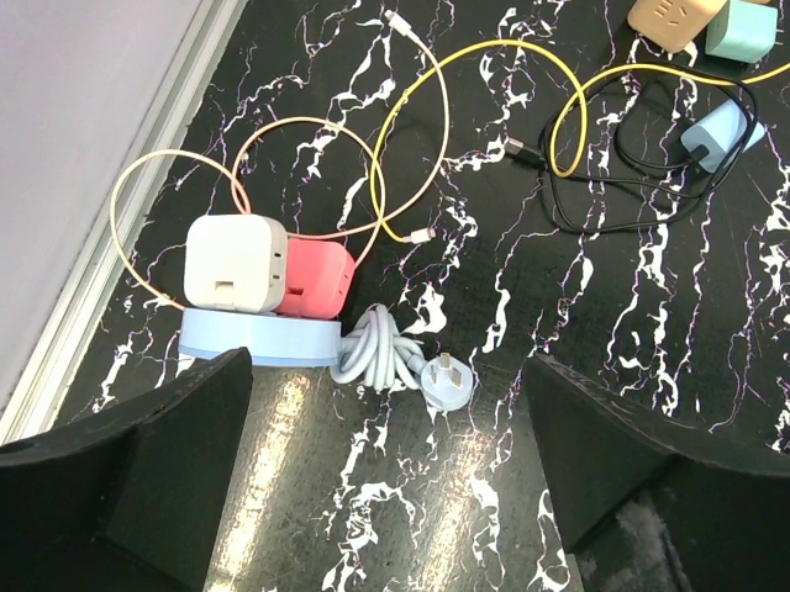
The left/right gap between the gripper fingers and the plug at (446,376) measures 0.035 metres right.
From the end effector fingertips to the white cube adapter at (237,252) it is 0.163 metres.
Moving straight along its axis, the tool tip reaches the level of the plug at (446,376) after 0.091 metres.
